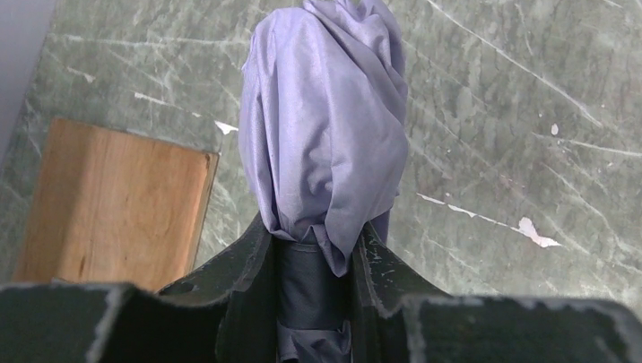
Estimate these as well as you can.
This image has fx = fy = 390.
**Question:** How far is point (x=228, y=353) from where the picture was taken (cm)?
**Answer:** 6.3 centimeters

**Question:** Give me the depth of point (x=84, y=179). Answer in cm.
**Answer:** 43.3 centimeters

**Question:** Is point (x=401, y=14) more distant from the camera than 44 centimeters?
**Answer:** nope

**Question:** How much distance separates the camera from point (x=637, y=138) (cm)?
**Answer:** 27.6 centimeters

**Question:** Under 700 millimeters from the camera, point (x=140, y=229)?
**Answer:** yep

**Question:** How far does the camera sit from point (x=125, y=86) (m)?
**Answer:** 0.437 meters

